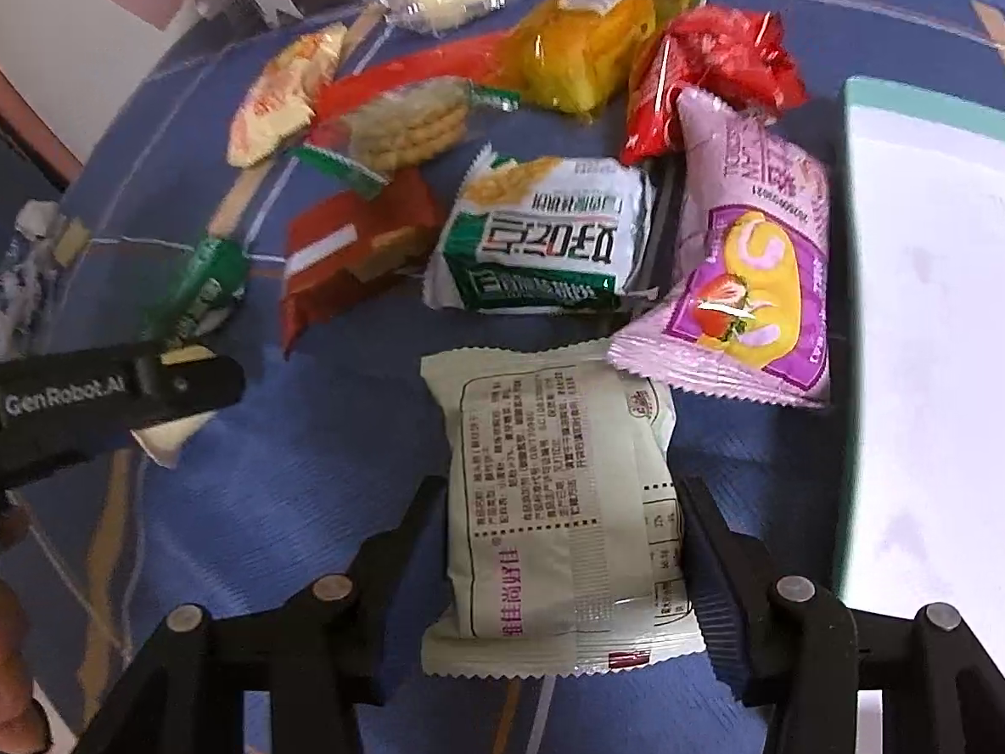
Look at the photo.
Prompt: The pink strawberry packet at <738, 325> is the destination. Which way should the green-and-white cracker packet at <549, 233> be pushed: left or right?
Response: Right

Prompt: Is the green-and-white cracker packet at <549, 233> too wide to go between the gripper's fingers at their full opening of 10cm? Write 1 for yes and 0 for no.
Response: 0

